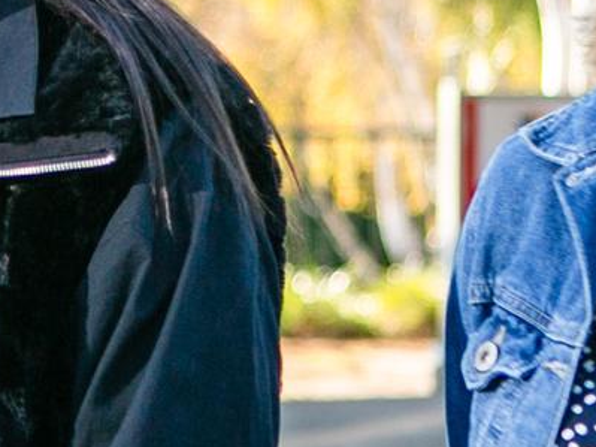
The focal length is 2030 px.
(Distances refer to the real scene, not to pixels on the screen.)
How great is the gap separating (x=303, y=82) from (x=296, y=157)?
251 centimetres

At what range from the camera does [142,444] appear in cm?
174

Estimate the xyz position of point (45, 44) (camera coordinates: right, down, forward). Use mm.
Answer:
(-245, -174, 1960)

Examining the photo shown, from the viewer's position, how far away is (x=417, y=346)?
17217mm

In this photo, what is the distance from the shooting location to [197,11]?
71.5 feet

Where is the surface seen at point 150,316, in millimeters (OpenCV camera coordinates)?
(-130, 82, 1791)

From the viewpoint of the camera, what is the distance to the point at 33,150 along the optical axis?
184 centimetres

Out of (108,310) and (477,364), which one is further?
(477,364)

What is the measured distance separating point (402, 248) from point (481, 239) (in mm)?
19135

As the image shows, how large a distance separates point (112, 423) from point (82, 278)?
137 millimetres

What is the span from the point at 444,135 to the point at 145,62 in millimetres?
10067

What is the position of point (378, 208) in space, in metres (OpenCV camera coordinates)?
(0.85, -0.16, 21.79)

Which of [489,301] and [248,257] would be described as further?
[489,301]

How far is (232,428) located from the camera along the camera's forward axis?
5.88 feet

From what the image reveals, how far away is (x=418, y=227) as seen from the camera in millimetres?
21432

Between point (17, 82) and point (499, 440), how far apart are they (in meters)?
0.61

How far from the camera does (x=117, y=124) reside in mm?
1843

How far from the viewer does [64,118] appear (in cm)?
186

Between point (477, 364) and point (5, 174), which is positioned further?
point (477, 364)

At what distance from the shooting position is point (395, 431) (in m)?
9.73

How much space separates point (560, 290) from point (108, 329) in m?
0.52
